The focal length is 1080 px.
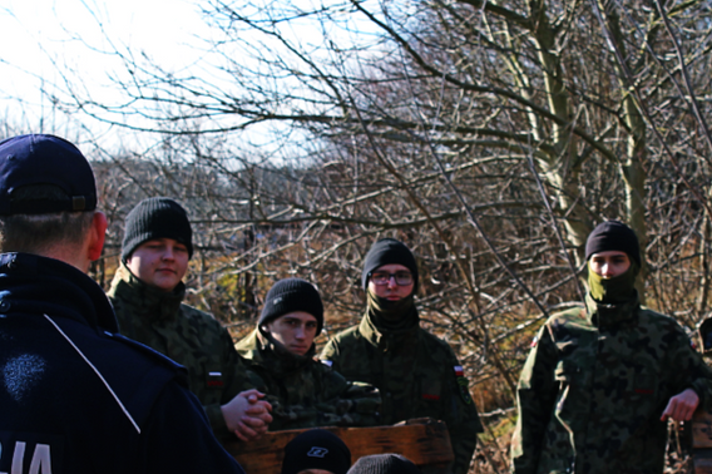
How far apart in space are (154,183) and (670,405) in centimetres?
733

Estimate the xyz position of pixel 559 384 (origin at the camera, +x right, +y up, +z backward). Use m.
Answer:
(1.08, -0.78, -5.69)

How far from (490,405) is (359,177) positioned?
9.03ft

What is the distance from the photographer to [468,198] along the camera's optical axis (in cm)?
1093

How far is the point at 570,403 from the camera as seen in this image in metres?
5.59

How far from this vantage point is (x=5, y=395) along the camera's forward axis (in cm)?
212

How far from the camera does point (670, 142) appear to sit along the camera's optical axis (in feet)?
31.9

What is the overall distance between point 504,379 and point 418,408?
3522 mm

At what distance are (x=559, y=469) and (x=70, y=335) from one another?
12.6ft

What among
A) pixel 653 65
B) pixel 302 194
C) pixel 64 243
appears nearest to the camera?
pixel 64 243

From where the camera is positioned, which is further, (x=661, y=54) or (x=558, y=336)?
(x=661, y=54)

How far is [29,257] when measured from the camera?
2.26 metres

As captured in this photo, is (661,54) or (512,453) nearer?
(512,453)

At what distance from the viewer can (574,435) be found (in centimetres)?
554

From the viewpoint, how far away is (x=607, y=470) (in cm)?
545

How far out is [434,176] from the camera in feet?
32.4

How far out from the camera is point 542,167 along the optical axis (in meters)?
10.0

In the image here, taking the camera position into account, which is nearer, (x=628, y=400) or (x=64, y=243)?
(x=64, y=243)

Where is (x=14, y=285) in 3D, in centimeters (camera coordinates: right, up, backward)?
(-69, -10, -225)

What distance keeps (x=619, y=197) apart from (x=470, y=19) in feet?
7.05

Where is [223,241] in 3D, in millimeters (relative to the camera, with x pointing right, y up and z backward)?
(-1262, -46, -10509)

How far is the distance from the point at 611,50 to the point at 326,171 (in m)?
3.14

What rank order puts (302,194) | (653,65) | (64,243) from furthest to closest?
1. (302,194)
2. (653,65)
3. (64,243)
